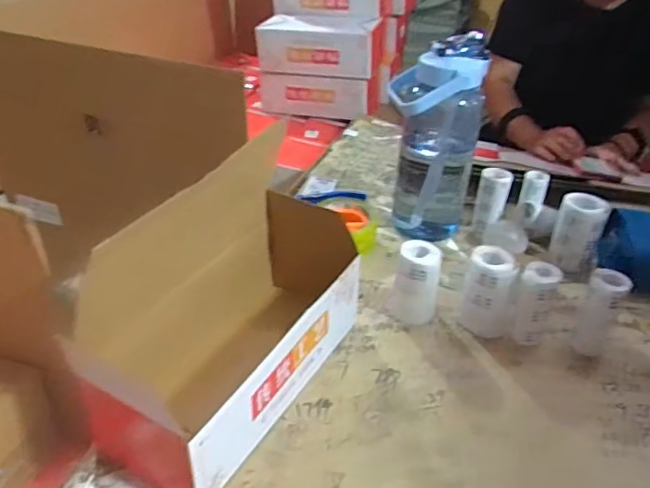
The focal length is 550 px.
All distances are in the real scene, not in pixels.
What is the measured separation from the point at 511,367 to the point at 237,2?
1.809m

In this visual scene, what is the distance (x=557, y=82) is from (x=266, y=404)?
1.159 meters

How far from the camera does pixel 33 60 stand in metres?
1.069

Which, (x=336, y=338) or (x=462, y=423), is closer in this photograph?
(x=462, y=423)

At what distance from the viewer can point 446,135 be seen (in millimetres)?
807

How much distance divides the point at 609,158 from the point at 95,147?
1.140 m

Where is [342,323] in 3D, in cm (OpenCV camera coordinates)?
(2.1, 9.6, 65.4)

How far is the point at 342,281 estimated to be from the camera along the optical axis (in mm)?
606

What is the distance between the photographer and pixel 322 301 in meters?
0.566

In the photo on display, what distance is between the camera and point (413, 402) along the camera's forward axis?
59.9 cm

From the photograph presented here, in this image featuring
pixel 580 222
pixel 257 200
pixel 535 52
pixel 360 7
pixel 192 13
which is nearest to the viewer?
pixel 257 200

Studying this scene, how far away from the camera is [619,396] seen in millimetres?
618

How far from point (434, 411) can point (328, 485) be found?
14.7 cm

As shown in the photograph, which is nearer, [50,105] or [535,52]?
[50,105]

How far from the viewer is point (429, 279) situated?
65.9cm

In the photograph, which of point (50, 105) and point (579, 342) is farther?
point (50, 105)

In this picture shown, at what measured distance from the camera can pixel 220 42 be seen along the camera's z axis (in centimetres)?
210.3

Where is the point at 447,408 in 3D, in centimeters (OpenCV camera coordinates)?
(13.4, 18.0, 59.6)

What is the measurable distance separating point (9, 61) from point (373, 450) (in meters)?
1.003

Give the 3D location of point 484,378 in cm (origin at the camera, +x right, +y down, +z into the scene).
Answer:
(18.4, 15.5, 63.1)

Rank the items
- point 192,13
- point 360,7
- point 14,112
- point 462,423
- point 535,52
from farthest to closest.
1. point 192,13
2. point 360,7
3. point 535,52
4. point 14,112
5. point 462,423

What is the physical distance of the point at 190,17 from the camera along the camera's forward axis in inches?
83.64

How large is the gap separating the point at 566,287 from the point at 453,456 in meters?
0.359
